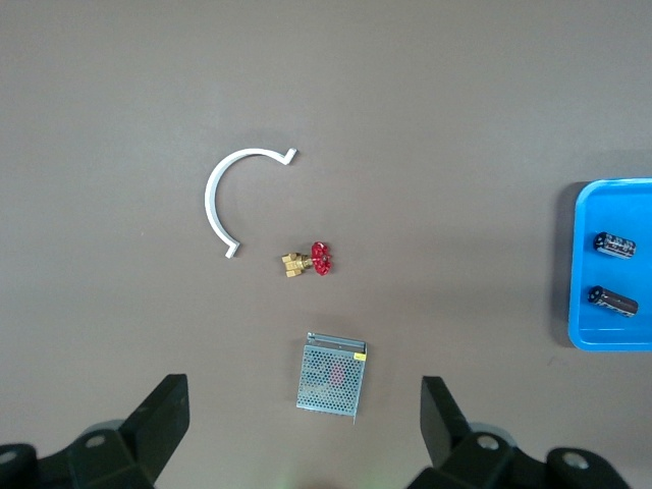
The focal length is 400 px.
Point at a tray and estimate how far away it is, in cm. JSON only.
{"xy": [612, 206], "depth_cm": 59.8}
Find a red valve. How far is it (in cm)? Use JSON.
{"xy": [320, 250], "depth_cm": 60.1}
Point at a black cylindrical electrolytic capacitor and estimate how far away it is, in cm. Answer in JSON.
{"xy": [601, 295], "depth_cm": 59.5}
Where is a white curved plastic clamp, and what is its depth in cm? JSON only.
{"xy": [255, 152], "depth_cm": 60.2}
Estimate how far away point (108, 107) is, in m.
0.625
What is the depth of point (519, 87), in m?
0.585
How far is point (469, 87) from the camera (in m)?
0.589
